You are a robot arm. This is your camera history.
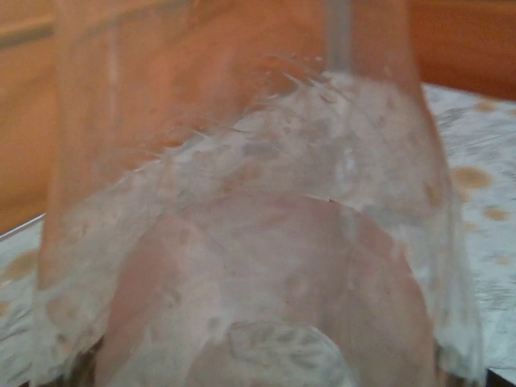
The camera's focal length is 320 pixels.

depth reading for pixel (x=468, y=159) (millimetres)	365
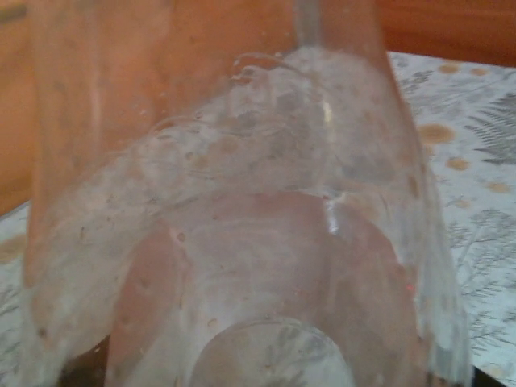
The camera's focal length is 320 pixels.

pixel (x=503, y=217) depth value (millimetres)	264
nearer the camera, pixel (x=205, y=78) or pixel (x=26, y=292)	pixel (x=26, y=292)
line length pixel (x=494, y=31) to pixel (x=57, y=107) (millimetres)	630
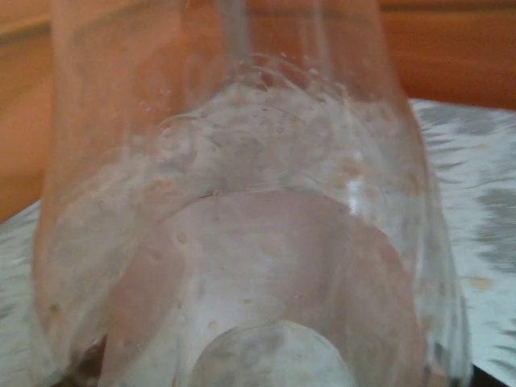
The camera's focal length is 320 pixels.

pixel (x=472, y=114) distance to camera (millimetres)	454
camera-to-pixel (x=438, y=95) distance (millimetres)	527
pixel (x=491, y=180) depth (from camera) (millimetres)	343
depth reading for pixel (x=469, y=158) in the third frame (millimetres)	377
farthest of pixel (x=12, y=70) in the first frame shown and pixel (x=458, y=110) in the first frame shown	pixel (x=458, y=110) in the first frame shown
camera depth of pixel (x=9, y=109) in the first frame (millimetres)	353
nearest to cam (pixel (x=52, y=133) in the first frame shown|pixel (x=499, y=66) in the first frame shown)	pixel (x=52, y=133) in the first frame shown
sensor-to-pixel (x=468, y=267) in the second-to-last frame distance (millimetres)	236
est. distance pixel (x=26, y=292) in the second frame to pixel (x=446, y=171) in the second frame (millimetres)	411
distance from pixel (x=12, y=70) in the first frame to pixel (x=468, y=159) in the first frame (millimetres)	524
